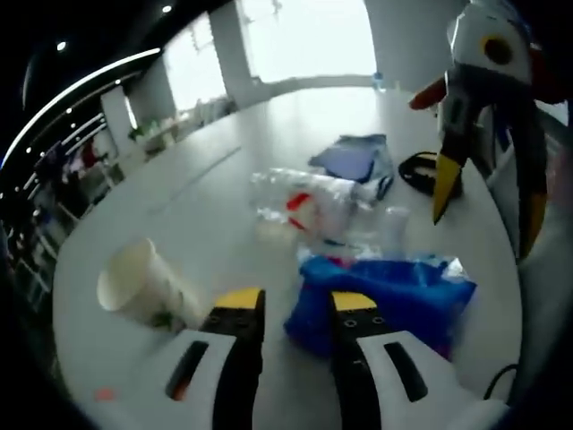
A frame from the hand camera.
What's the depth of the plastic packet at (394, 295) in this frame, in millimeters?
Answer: Close to 96mm.
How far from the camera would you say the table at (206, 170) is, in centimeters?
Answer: Roughly 40.5cm from the viewpoint.
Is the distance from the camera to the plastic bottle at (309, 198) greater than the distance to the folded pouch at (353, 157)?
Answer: no
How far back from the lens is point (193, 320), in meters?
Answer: It's about 0.133m away.
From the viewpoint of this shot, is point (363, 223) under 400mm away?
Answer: yes
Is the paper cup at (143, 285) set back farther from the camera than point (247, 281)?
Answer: no
